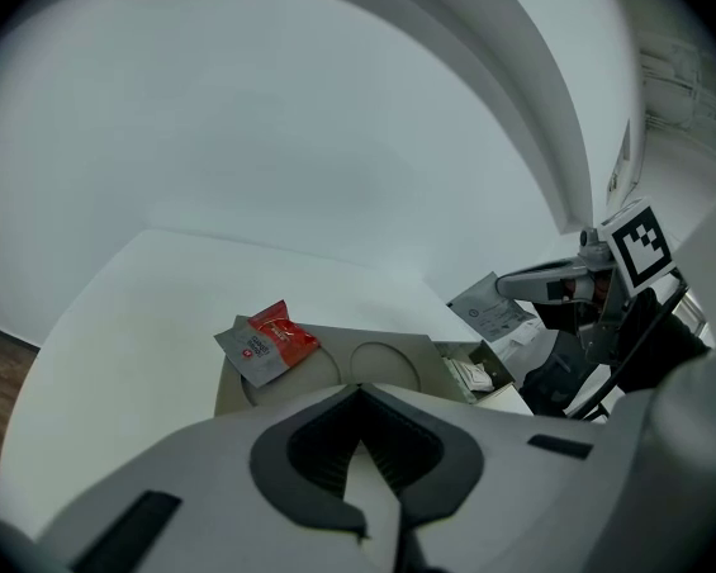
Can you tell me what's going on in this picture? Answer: A gripper faces a white table with a red and grey packet resting on a pale tray, while another gripper on the right holds a grey packet.
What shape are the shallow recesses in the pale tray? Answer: Round
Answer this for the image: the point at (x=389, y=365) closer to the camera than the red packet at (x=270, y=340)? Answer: no
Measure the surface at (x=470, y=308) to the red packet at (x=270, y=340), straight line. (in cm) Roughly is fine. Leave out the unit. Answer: 22
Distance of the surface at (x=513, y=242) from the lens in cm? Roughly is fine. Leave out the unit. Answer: 74
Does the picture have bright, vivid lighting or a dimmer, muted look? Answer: A dimmer, muted look
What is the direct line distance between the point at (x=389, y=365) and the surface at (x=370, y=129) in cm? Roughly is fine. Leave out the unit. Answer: 44
